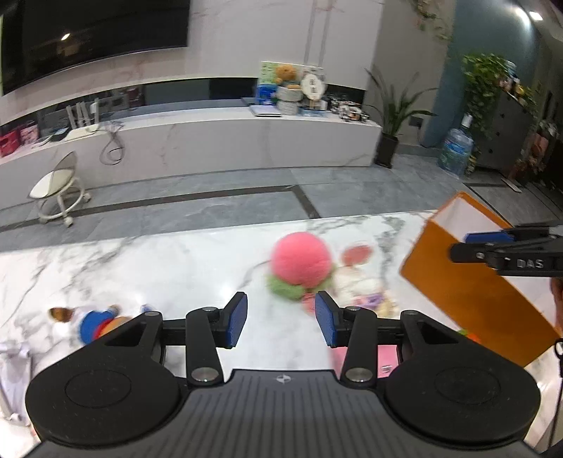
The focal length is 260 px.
Measured from the camera, the orange box seen at [468, 296] is 31.7 centimeters away.
Taking depth into account, the white marble table seen at [158, 268] and the pink plush peach seen at [302, 263] are 21.9 centimeters apart.
The range from the camera to the blue-clad plush doll seen at [93, 322] is 22.4 centimeters.
Comparing the spot at pixel [473, 59] with the spot at pixel [284, 24], the nearer to the camera is the spot at pixel [284, 24].
The z-distance from the camera to the white marble table seen at [158, 268] is 36.9 centimeters.
The pink plush peach seen at [302, 263] has a depth from the camera of 33.3 centimeters.
Of the spot at pixel [271, 175] and the spot at pixel [478, 328], the more distant from the viewpoint is the spot at pixel [271, 175].
